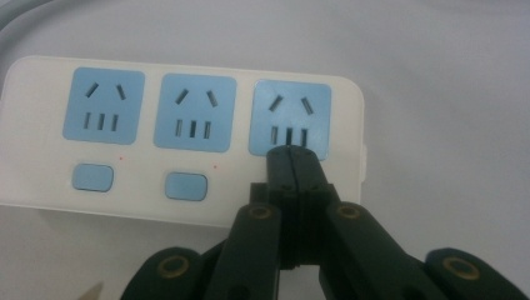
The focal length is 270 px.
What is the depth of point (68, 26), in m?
0.161
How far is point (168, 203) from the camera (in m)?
0.116
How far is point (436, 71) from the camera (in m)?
0.151
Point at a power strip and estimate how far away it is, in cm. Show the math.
Pixel: (139, 140)
Opposite edges: (177, 220), (187, 67)
Apparent size = sqrt((187 - 177)**2 + (220 - 67)**2) = 153 px
True size ~ 6.8 cm
Depth = focal length * true size / apparent size = 270 * 6.8 / 153 = 12.0 cm
